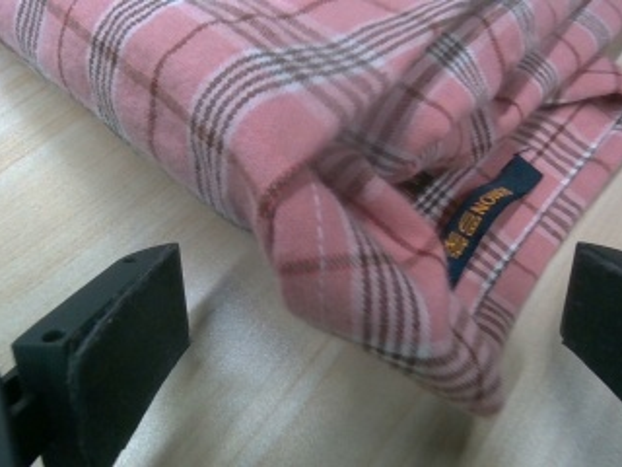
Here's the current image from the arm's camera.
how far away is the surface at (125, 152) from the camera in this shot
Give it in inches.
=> 5.2 inches
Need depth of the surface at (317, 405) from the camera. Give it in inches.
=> 4.1 inches
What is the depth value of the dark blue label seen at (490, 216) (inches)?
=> 4.8 inches
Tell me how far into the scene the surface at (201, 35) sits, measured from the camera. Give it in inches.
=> 2.7 inches
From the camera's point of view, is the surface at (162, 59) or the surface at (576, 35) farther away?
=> the surface at (576, 35)
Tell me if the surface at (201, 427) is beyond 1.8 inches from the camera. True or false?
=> true
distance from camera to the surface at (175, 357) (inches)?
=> 3.5 inches
